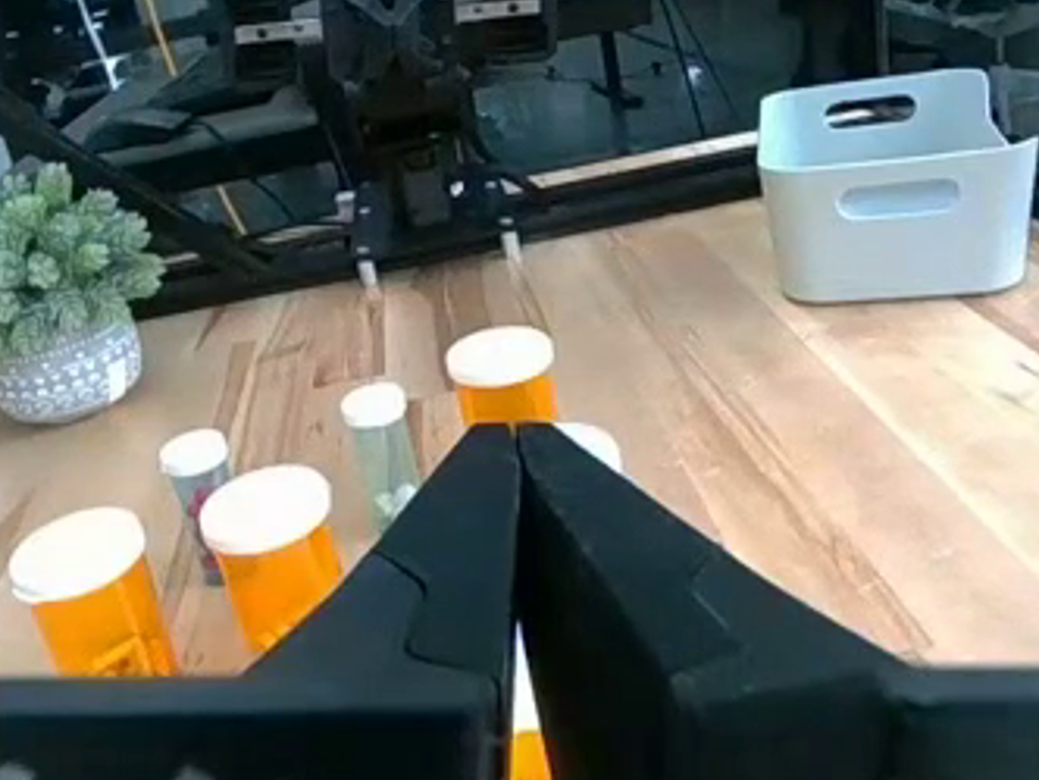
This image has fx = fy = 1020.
The white cap at pixel (264, 509): how wide?
A: 4.5 cm
B: 9.5 cm
Answer: A
Straight-line distance, the white bin at pixel (896, 198) to the white cap at pixel (264, 509)?
A: 70.4 cm
B: 19.2 cm
C: 36.8 cm
D: 134.7 cm
Answer: C
